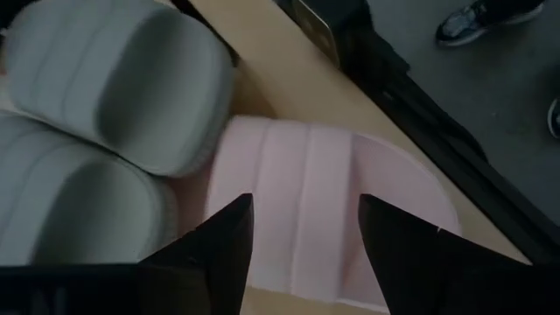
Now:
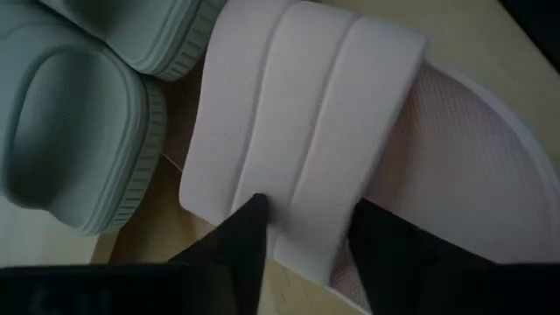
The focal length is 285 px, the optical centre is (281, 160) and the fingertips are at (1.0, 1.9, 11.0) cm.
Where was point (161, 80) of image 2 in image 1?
[169, 177]
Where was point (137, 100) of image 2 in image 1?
[157, 196]
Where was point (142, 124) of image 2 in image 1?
[163, 215]
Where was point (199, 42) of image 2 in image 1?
[204, 153]
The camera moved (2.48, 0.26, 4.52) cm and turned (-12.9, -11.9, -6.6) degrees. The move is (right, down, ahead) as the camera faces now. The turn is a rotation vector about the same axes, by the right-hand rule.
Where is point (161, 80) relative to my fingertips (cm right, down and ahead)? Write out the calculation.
In image 1: (169, 177)
Lens distortion: small
Without the rotation = (169, 177) rotated by (12.9, 11.9, 6.6) degrees = (234, 104)
Parallax in x = 234 - 161 = 73 px
Pixels from centre = 234 - 281 = -47 px
Depth = (focal length × move right - pixels from centre × move ahead) / parallax = (285 × 2.48 - (-47) × 4.52) / 73 = (706.8 - (-212.44)) / 73 = 919.24 / 73 = 12.6 cm
Right of the camera = (x - centre x) × depth / focal length = (161 - 281) × 12.6 / 285 = -5.3 cm
Down from the camera = (y - centre y) × depth / focal length = (80 - 160) × 12.6 / 285 = -3.5 cm
From the fingertips = (right, down, depth) - fingertips = (-5.3, -3.5, 12.6) - (1.0, 1.9, 11.0) = (-6.3, -5.4, 1.6) cm
If I closed now, would that point be between the fingertips? no
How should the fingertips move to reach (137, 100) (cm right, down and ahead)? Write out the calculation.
In image 1: (157, 196)
Lens distortion: small
Without the rotation = (157, 196) rotated by (12.9, 11.9, 6.6) degrees = (223, 121)
Parallax in x = 223 - 137 = 86 px
Pixels from centre = 223 - 281 = -58 px
Depth = (focal length × move right - pixels from centre × move ahead) / parallax = (285 × 2.48 - (-58) × 4.52) / 86 = (706.8 - (-262.16)) / 86 = 968.96 / 86 = 11.3 cm
Right of the camera = (x - centre x) × depth / focal length = (137 - 281) × 11.3 / 285 = -5.7 cm
Down from the camera = (y - centre y) × depth / focal length = (100 - 160) × 11.3 / 285 = -2.4 cm
From the fingertips = (right, down, depth) - fingertips = (-5.7, -2.4, 11.3) - (1.0, 1.9, 11.0) = (-6.7, -4.3, 0.3) cm
If I closed now, would that point be between the fingertips? no
